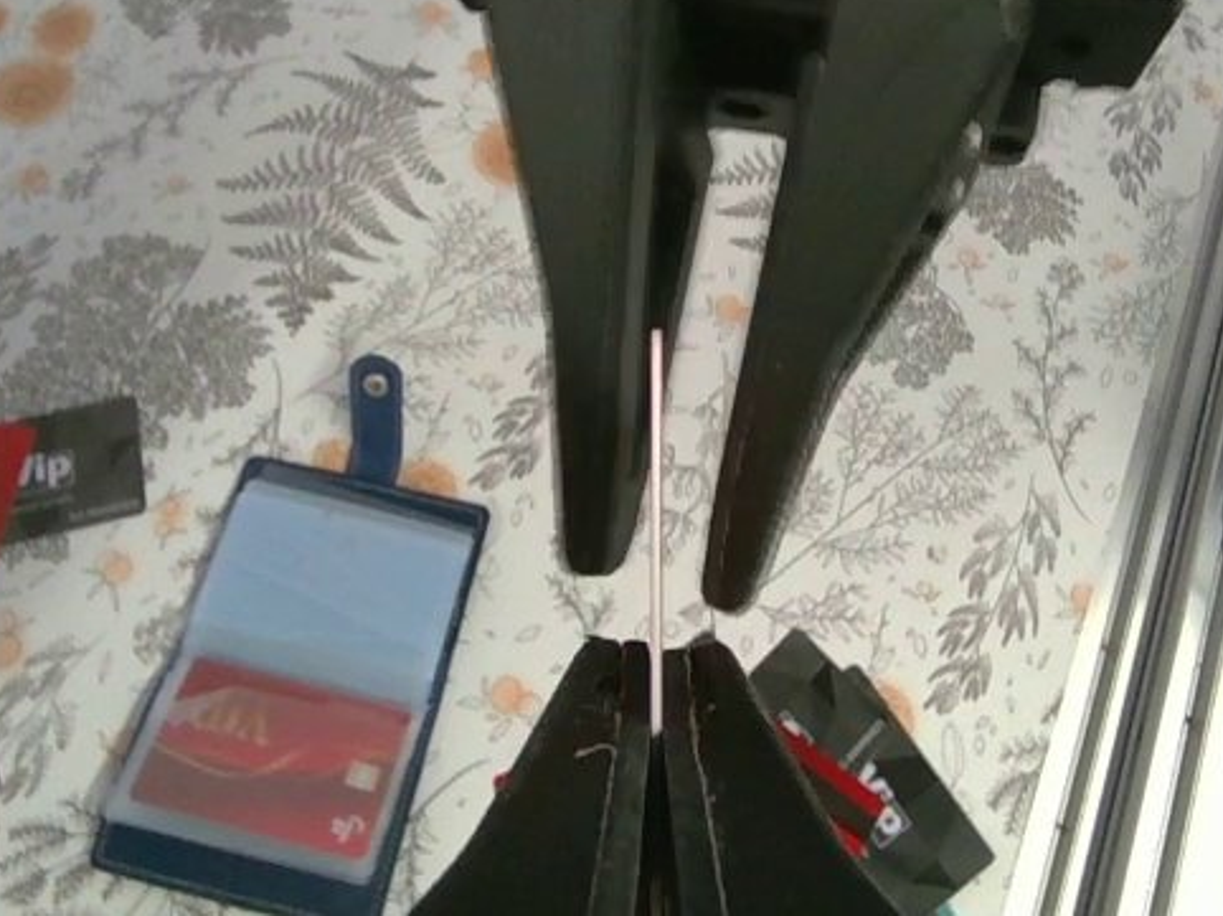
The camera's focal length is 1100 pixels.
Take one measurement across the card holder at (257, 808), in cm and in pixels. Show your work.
Physical span ~ 10.1 cm
Edge pixels: (194, 599), (445, 671)
Apparent span = sqrt((445 - 194)**2 + (671 - 599)**2) = 261 px
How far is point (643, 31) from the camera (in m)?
0.125
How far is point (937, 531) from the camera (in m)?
0.466
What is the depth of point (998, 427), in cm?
49.0
